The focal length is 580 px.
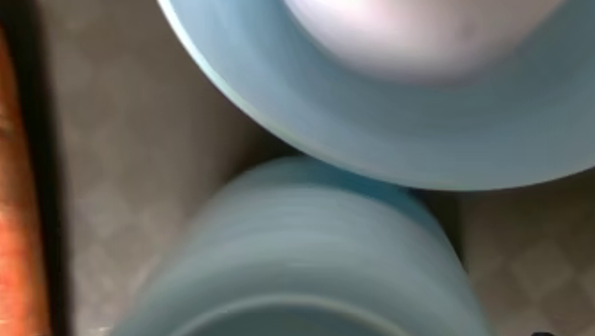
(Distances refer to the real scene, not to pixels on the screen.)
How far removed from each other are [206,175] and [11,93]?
0.053 meters

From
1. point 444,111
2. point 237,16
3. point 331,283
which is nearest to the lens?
point 331,283

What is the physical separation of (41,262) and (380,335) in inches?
4.19

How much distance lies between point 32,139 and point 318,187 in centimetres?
8.4

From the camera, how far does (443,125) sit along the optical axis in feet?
0.460

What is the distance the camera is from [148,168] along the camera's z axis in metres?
0.154

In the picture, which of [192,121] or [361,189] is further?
[192,121]

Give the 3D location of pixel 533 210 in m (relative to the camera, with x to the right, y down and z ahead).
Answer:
(0.060, 0.011, 0.148)

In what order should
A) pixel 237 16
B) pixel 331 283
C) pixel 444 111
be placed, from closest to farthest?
pixel 331 283, pixel 237 16, pixel 444 111

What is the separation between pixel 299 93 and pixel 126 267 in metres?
0.070

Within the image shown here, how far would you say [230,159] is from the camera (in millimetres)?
152

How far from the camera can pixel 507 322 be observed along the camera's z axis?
5.86 inches

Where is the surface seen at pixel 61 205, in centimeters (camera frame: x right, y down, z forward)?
(-6.5, 1.0, 15.5)

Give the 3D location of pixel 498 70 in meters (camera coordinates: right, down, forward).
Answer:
(0.050, -0.025, 0.146)

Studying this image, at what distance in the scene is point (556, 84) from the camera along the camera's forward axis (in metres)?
0.139

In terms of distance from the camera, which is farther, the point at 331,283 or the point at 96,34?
the point at 96,34

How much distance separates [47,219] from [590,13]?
0.489 feet

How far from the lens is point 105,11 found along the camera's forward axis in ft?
0.505

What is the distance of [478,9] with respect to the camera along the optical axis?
0.146m

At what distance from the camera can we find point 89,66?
15.4 cm

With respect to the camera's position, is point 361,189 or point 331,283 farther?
point 361,189

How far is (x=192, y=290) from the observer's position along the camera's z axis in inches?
2.96
